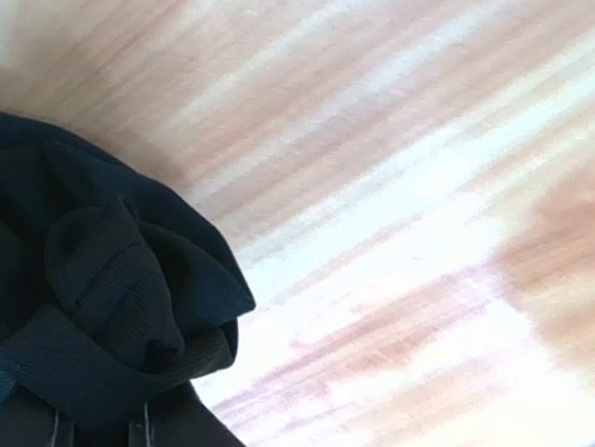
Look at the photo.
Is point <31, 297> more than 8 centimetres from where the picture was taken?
yes

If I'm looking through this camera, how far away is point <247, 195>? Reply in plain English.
Point <247, 195> appears at a camera distance of 15.3 centimetres.

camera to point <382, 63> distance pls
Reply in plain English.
Point <382, 63> has a depth from the camera of 14.5 centimetres.

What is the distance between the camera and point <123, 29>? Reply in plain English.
Point <123, 29> lies at roughly 13.0 centimetres from the camera.

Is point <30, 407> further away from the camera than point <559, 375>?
no

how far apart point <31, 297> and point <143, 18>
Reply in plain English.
Between point <31, 297> and point <143, 18>, the distance is 5.0 centimetres.

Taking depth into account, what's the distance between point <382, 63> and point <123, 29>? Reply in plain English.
The direct distance between point <382, 63> and point <123, 29> works out to 4.5 centimetres.

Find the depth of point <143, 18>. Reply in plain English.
The scene depth at point <143, 18> is 13.0 centimetres.

